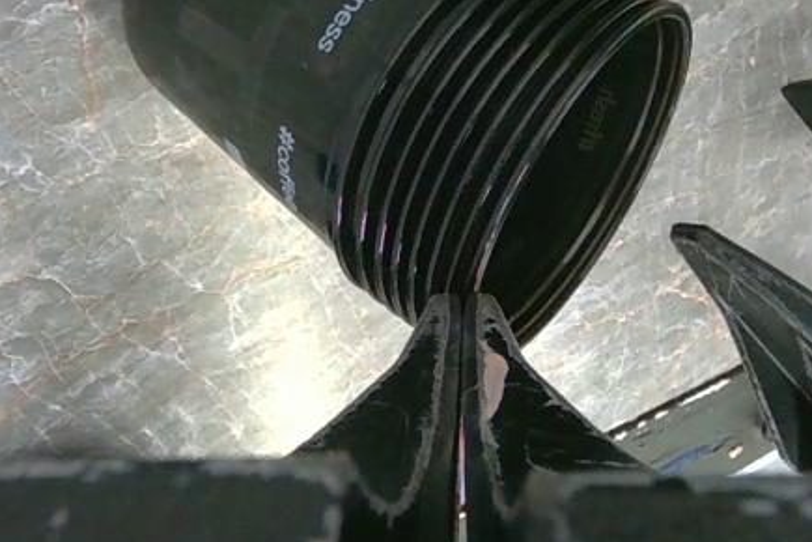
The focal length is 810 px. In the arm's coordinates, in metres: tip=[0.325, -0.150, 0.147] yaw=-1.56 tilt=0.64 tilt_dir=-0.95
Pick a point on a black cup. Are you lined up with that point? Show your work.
Black cup: at (428, 73)
Where the gripper would land, going straight down: (230, 77)
Error right in the image ~ 0.003 m
Error up in the image ~ 0.040 m
Image right, in the arm's axes = (cos(yaw), sin(yaw)) = (cos(-1.56), sin(-1.56)) = (0.011, -1.000)
Image up, in the arm's axes = (-sin(yaw), cos(yaw)) = (1.000, 0.011)
Move = error right * image right + error up * image up = 0.003 * (0.011, -1.000) + 0.040 * (1.000, 0.011) = (0.040, -0.003) m
Goal = tip + move = (0.325, -0.150) + (0.040, -0.003) = (0.365, -0.153) m
Length of the move = sqrt(0.040**2 + (-0.003)**2) = 0.040 m
Lined up (within 0.02 m)? 0.040 >= 0.02, so no
